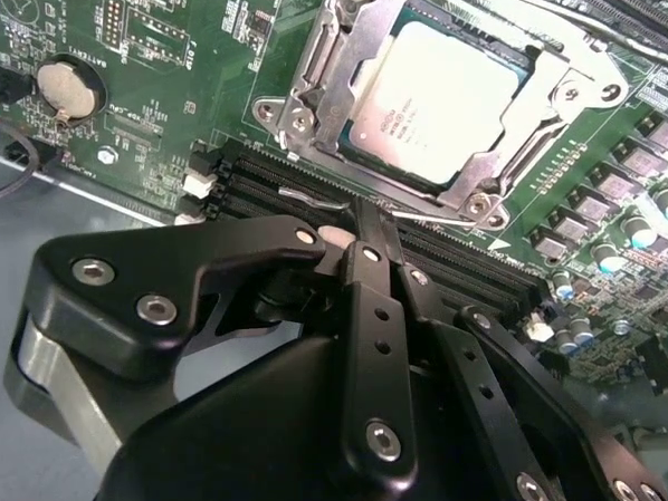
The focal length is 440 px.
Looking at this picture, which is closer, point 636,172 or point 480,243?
point 636,172

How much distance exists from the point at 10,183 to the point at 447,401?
0.546 ft

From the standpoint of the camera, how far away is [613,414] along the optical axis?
22.1 centimetres

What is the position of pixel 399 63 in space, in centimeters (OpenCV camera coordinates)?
(2.0, -5.6, 13.1)

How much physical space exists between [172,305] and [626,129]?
0.485ft

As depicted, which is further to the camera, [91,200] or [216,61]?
[91,200]

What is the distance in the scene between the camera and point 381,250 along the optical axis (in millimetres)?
126

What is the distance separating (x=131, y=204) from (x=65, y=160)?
3.1 centimetres

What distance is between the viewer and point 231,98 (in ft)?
0.506

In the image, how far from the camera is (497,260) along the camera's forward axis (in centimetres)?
18.5

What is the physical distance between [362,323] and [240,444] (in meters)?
0.034

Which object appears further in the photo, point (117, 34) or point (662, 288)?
point (662, 288)

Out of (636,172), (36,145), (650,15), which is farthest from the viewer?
(36,145)

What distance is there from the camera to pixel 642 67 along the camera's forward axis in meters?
0.129

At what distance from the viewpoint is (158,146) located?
171mm

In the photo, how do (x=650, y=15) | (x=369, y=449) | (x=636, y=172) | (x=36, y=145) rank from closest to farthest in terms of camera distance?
(x=369, y=449) → (x=650, y=15) → (x=636, y=172) → (x=36, y=145)

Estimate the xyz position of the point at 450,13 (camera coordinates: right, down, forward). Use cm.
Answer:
(3.3, -6.7, 12.3)

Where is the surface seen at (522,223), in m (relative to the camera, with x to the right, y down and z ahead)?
(0.073, -0.010, 0.171)

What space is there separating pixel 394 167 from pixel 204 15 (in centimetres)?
7.9

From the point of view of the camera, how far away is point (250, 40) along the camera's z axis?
0.460ft

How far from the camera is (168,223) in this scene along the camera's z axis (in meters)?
0.191

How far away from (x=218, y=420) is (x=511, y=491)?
4.4 centimetres

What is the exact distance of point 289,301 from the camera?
0.111m
